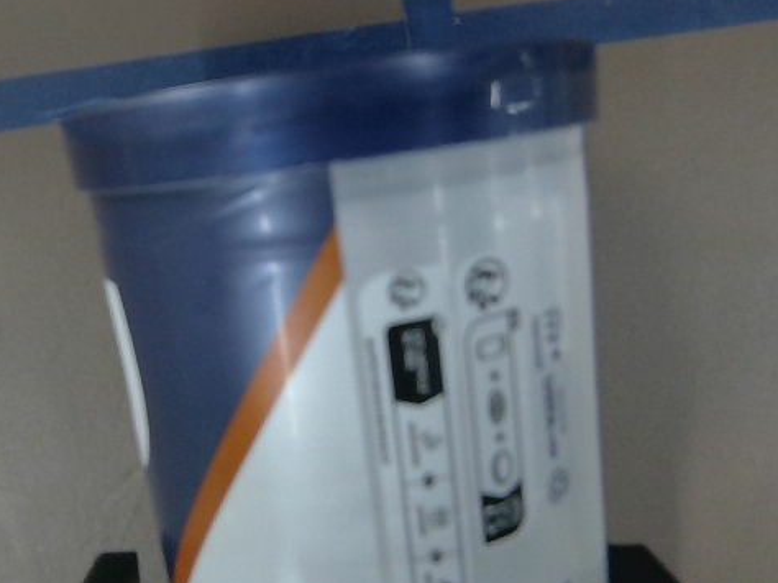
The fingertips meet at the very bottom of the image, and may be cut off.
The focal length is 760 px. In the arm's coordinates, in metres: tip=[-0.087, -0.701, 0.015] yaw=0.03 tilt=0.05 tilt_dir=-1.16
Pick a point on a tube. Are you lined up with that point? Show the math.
Tube: pixel (439, 390)
Going straight down, the gripper lands at: (361, 535)
Offset right in the picture ~ 0.004 m
Offset up in the picture ~ 0.057 m
Picture right, in the arm's axes = (cos(yaw), sin(yaw)) = (cos(0.03), sin(0.03)) = (1.000, 0.030)
Picture up, in the arm's axes = (-sin(yaw), cos(yaw)) = (-0.030, 1.000)
Move = offset right * picture right + offset up * picture up = 0.004 * (1.000, 0.030) + 0.057 * (-0.030, 1.000) = (0.002, 0.057) m
New position = tip + move = (-0.087, -0.701) + (0.002, 0.057) = (-0.085, -0.644) m
Length of the move = sqrt(0.002**2 + 0.057**2) = 0.057 m
Lined up (within 0.02 m)? 0.057 >= 0.02, so no
